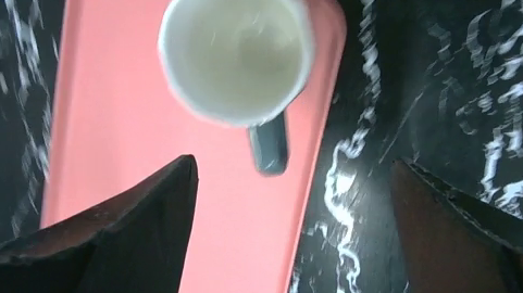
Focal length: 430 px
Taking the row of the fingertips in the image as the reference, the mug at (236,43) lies above it.
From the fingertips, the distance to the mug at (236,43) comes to 10.6 cm.
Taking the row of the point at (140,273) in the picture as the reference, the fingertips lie above it.
